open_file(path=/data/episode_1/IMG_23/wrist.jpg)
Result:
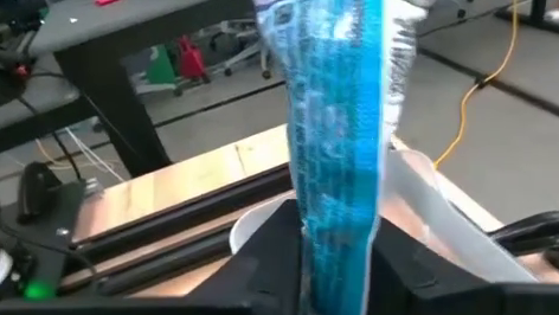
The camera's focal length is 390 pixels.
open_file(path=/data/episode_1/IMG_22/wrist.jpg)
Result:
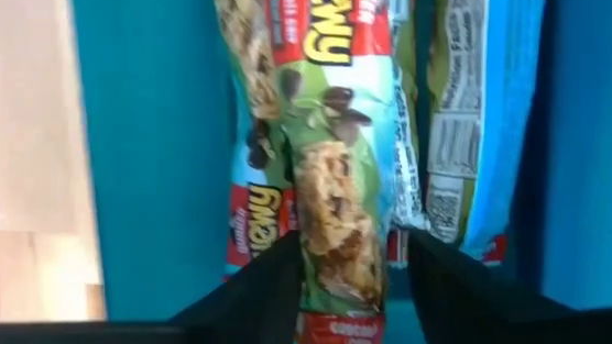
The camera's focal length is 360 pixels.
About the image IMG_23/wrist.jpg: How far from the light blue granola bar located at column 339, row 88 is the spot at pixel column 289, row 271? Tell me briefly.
0.03 meters
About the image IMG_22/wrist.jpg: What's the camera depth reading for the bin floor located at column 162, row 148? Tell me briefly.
It's 0.15 meters away.
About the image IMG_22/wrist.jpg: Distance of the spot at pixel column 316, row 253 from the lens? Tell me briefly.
It's roughly 0.10 meters from the lens.
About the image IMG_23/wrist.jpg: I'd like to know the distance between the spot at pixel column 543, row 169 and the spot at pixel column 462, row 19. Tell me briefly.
1.83 meters or so.
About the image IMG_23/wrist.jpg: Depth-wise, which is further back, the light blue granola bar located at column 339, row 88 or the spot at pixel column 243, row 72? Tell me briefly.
Looks like the spot at pixel column 243, row 72.
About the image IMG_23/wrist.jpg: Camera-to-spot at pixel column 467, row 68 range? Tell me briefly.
That's 2.25 meters.
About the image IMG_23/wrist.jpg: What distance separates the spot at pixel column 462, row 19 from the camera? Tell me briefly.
Around 2.86 meters.
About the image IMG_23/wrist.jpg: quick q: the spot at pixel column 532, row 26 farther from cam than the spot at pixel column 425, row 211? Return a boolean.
true
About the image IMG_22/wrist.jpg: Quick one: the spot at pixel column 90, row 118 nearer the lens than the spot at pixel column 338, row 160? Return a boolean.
false
